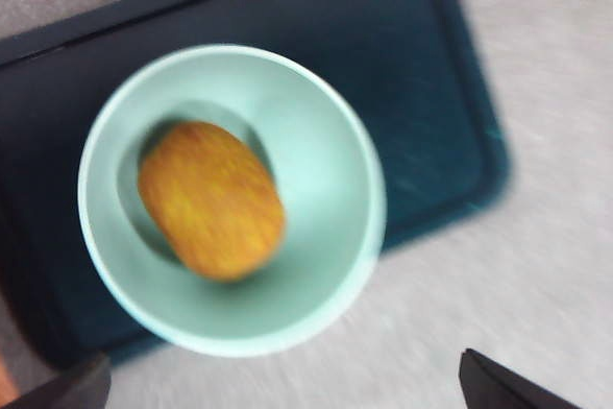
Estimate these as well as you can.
Compute the distance between the fingertips and the brownish fruit. (in millimeters) Just the number. 100
What movement along the gripper's own three axes takes its tips to the dark rectangular plate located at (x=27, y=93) (millimeters)? 125 to the left, then 62 up, then 135 forward
To aim at the mint-green bowl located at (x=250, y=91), where should the TCP go, across and up or down (millimeters)? 18 to the left, then 63 up
Is the mint-green bowl beyond where the jaws end up after a 200 millimetres advance along their pointing direction? True or false? false
